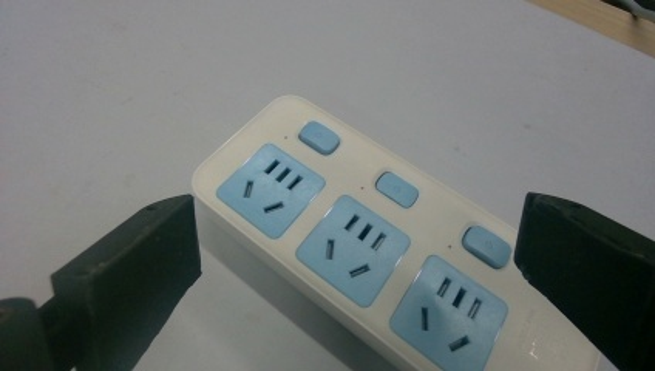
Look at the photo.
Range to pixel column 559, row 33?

0.249 metres

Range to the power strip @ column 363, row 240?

0.132 metres

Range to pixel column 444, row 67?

0.224 metres

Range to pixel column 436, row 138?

0.195 metres

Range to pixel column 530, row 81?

0.223 metres

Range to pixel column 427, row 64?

0.225 metres

